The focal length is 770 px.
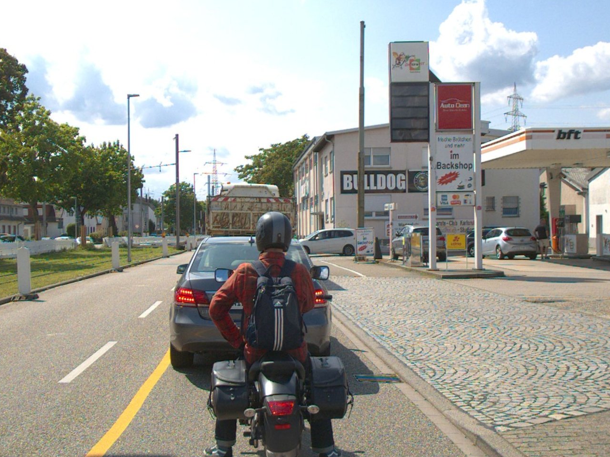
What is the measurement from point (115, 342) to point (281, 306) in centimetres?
663

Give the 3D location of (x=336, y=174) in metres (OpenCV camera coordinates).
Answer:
(2.04, -3.37, 49.90)

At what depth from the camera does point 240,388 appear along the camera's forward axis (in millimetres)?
4277

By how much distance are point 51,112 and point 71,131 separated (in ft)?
9.22

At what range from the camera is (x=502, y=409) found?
21.9ft

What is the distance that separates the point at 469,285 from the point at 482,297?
12.6 feet

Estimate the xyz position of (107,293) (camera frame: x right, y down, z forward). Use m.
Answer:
(-4.94, 1.56, 18.98)

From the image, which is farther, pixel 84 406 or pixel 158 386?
pixel 158 386

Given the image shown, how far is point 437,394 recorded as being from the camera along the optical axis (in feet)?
24.1

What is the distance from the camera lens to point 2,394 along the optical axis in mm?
7249

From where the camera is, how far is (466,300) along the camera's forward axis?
16.3m

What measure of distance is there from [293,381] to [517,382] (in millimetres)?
3901

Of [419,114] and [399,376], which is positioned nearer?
[399,376]

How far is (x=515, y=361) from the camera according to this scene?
355 inches

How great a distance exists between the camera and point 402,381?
27.1 ft

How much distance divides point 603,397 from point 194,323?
392 cm

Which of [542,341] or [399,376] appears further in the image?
[542,341]

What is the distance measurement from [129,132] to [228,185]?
15215mm

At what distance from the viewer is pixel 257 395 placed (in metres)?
4.43

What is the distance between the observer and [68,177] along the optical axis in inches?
2340

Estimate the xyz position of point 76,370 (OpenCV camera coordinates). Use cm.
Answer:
(-255, 151, 841)

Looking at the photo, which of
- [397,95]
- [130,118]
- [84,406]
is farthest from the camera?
[130,118]

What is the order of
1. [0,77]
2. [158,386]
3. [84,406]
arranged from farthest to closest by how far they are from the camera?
[0,77] > [158,386] > [84,406]
